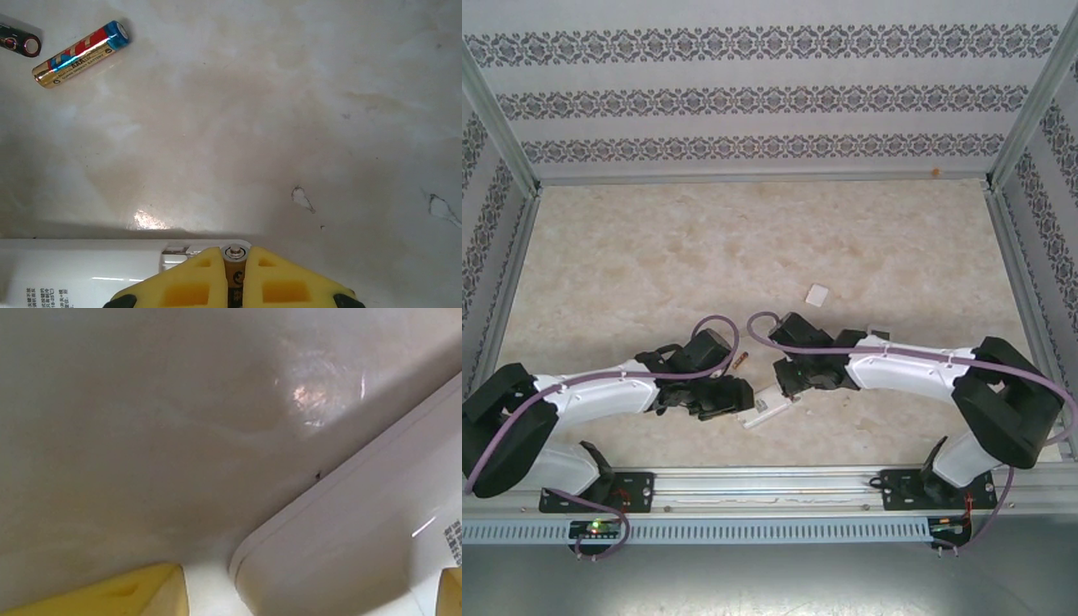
Question: Would the gripper have to move left or right to meet the white remote control @ (422, 518)? Use a full sentence.
Answer: In the photo, the white remote control @ (422, 518) is found to the right of the gripper.

Question: how far forward along the approach axis is the white remote control @ (422, 518) relative to the finger tips
Measure in m. Use a full sentence.
Answer: The along-axis distance from the fingertips to the white remote control @ (422, 518) works out to 0.006 meters.

